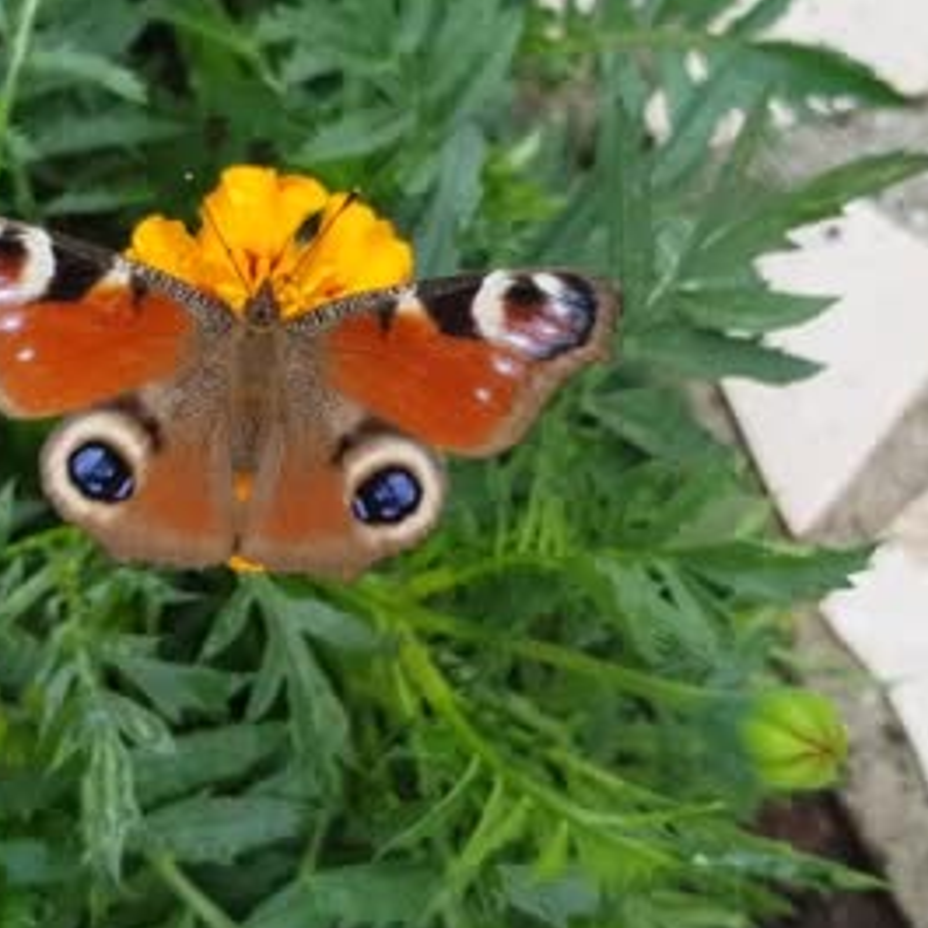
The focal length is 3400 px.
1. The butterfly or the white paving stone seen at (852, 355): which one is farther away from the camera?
Farther: the white paving stone
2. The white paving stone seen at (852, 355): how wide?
2.3 centimeters or so.
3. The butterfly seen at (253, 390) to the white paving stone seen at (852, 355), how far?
14.2 centimeters
